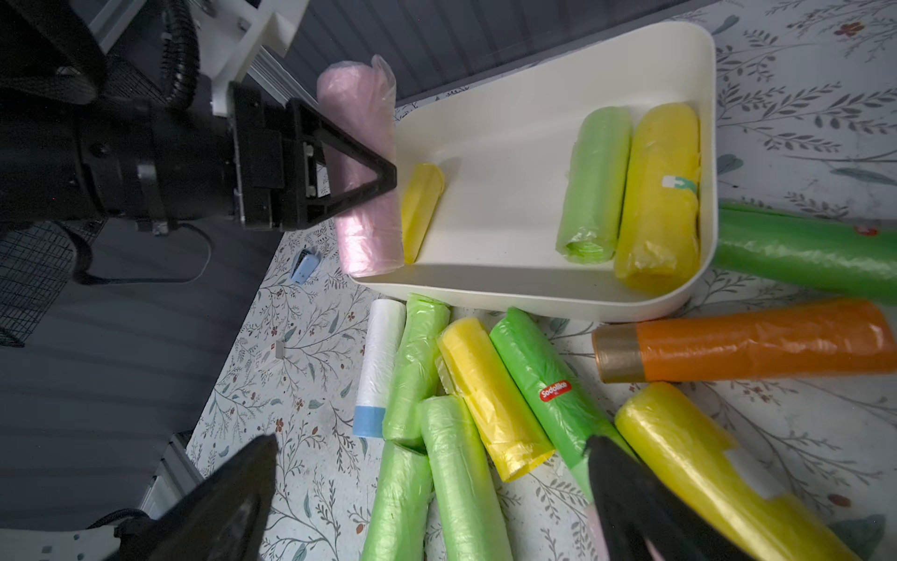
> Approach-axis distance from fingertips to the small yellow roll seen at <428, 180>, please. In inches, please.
14.7 inches
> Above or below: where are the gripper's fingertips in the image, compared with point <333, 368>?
below
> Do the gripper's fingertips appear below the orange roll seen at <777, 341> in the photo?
yes
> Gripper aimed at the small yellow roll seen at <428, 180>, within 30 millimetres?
yes
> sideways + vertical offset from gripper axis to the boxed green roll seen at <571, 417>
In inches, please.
right by 4.0 inches, down by 4.2 inches
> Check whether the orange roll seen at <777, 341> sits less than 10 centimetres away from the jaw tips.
no
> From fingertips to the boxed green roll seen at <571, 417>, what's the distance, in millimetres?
180 millimetres
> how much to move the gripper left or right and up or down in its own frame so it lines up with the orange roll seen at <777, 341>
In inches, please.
right by 8.2 inches, down by 1.3 inches
